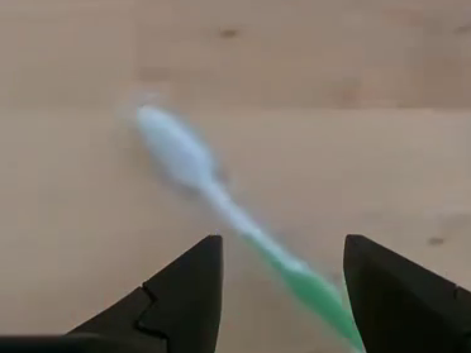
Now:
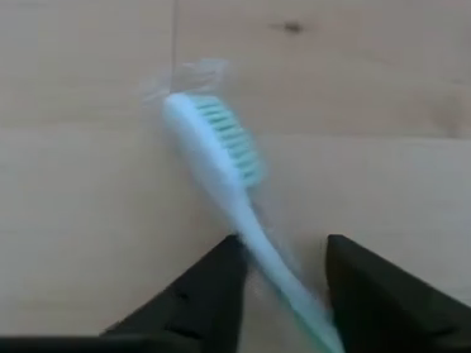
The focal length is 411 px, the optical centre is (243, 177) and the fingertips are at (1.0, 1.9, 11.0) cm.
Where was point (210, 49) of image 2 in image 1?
[164, 53]
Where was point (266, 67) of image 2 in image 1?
[208, 63]
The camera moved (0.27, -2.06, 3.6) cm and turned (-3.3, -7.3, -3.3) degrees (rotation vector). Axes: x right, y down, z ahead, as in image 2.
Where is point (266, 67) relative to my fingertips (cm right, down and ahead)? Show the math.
Same point in image 1: (208, 63)
Lens distortion: small
Corrected for the turn = (208, 63) rotated by (3.3, 7.3, 3.3) degrees = (268, 37)
Shift in y = 37 - 67 = -30 px
Pixels from centre = 37 - 177 = -140 px
Depth = (focal length * move down - pixels from centre * move ahead) / shift = (411 * (-2.06) - (-140) * 3.6) / (-30) = (-846.66 - (-504)) / (-30) = -342.66 / (-30) = 11.4 cm
Right of the camera = (x - centre x) * depth / focal length = (266 - 243) * 11.4 / 411 = 0.6 cm
Down from the camera = (y - centre y) * depth / focal length = (67 - 177) * 11.4 / 411 = -3.1 cm
Offset = (right, down, depth) - fingertips = (0.6, -3.1, 11.4) - (1.0, 1.9, 11.0) = (-0.4, -5.0, 0.4) cm
Would the fingertips close on that exact spot? no
